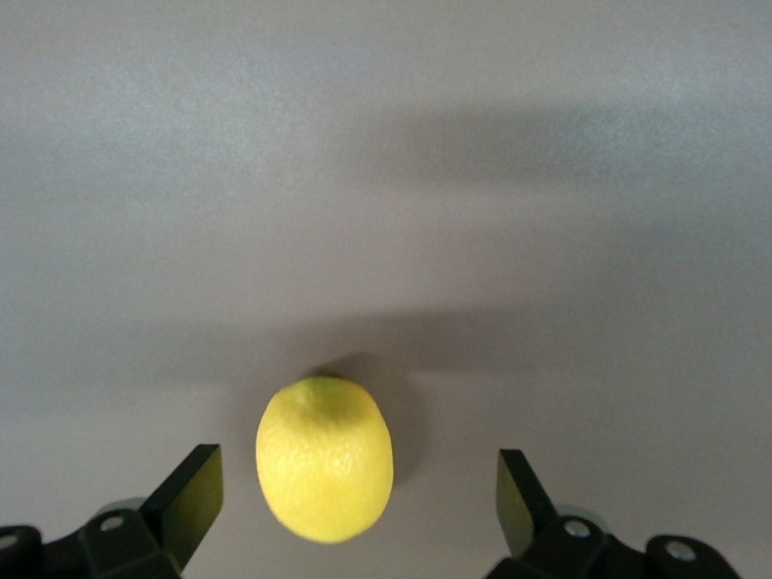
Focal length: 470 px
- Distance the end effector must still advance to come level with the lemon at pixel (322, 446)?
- The lemon at pixel (322, 446) is 27mm ahead.
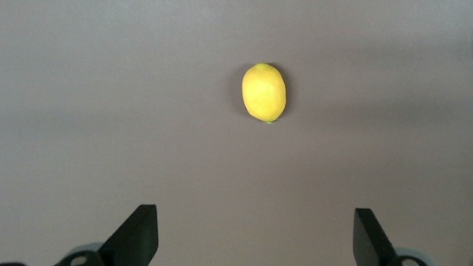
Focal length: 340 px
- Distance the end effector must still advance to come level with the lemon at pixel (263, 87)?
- The lemon at pixel (263, 87) is 302mm ahead.
